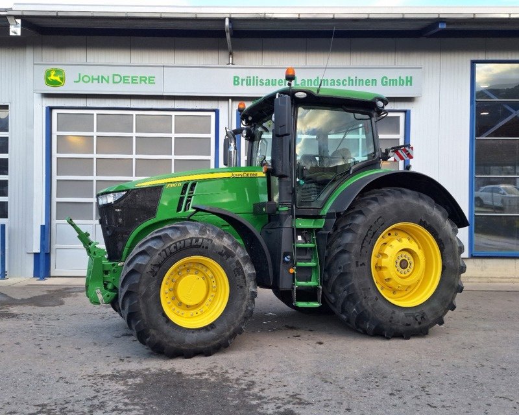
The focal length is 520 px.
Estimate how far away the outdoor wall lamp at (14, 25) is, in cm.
924.2
